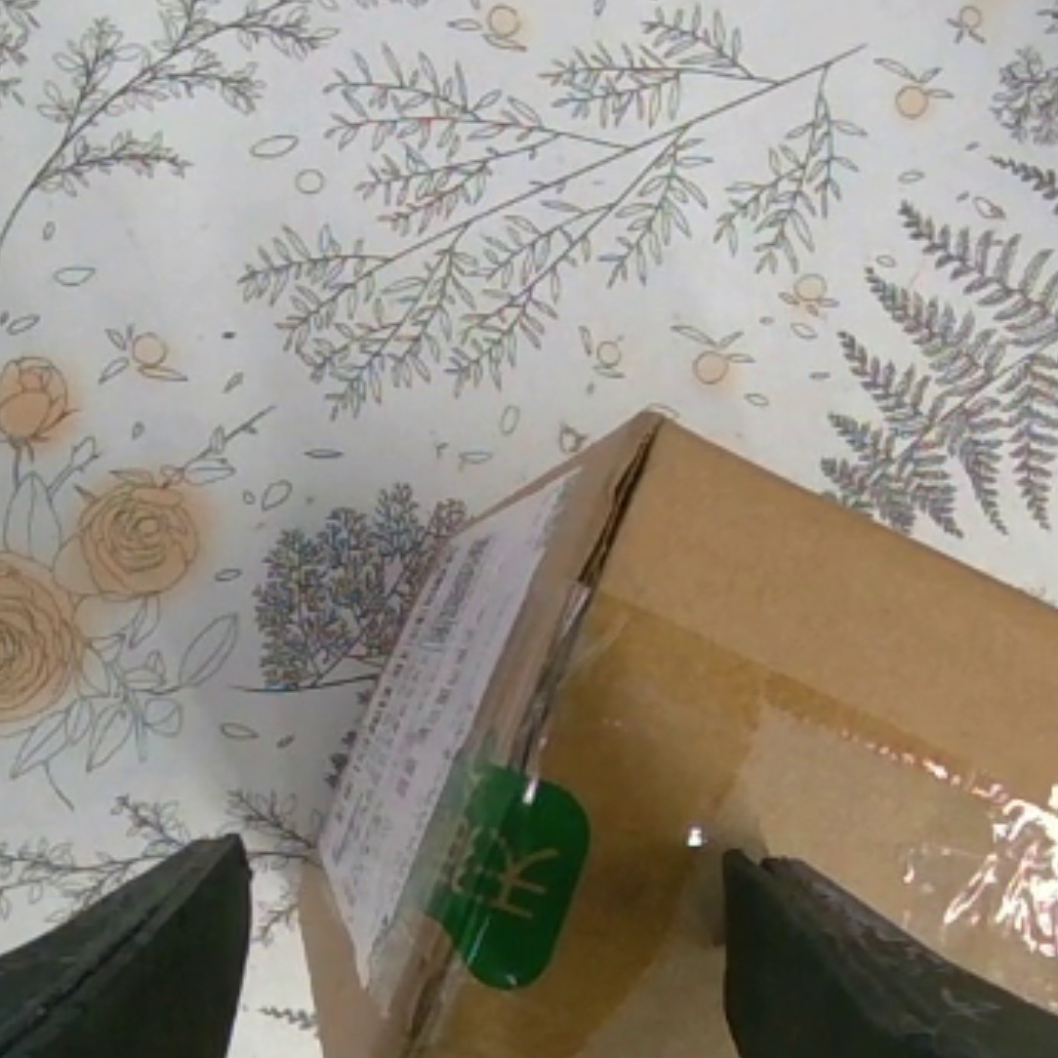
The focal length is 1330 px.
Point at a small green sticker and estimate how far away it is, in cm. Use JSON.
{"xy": [515, 853], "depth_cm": 14.5}
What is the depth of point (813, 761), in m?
0.151
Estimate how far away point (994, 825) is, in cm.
15.6
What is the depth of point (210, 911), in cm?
14.4
